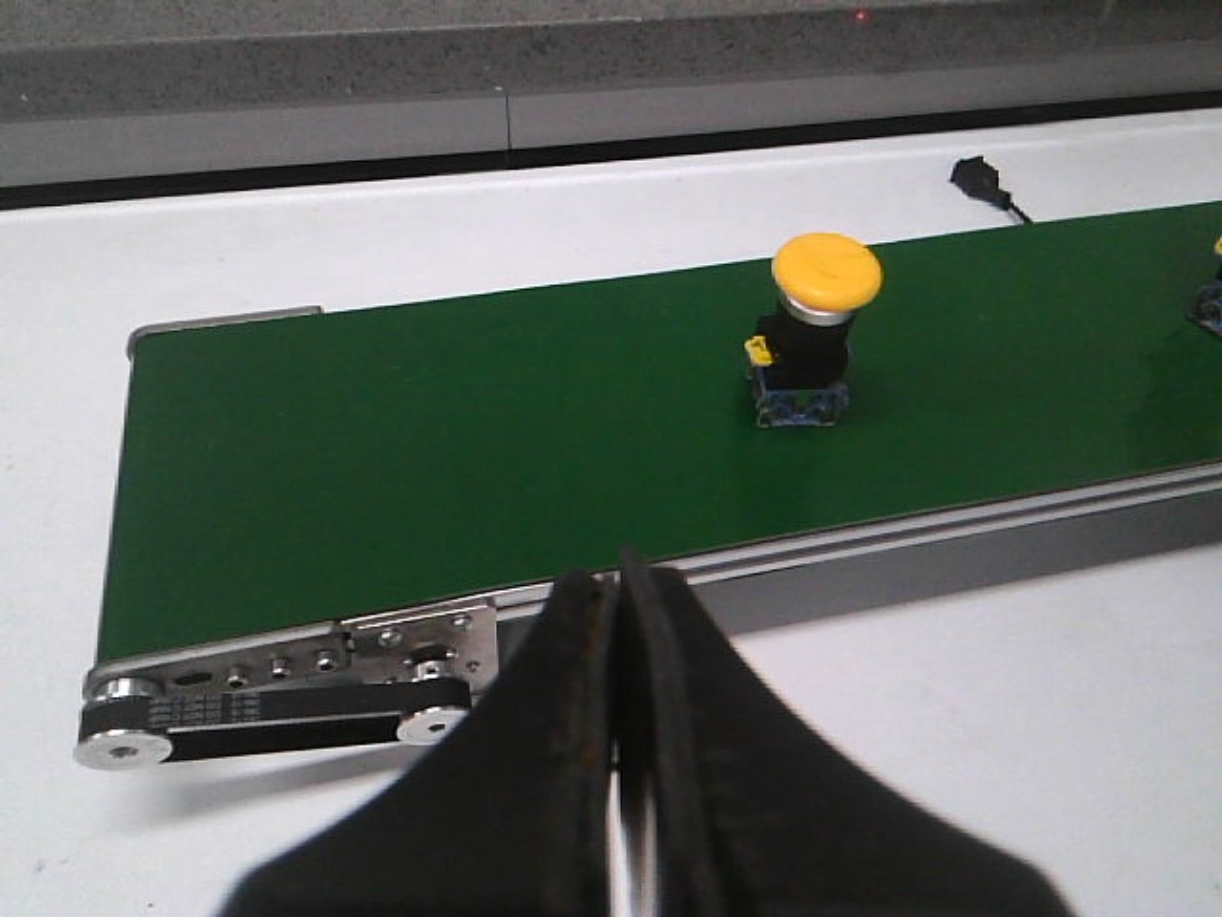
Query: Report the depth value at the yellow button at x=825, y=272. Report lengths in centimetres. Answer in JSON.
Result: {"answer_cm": 32.6}
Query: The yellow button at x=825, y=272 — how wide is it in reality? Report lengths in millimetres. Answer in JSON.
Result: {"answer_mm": 37}
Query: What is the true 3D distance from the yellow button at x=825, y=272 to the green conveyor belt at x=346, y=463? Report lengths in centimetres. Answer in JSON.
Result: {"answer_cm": 19.0}
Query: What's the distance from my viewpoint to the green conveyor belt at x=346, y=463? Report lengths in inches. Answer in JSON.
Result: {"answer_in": 14.0}
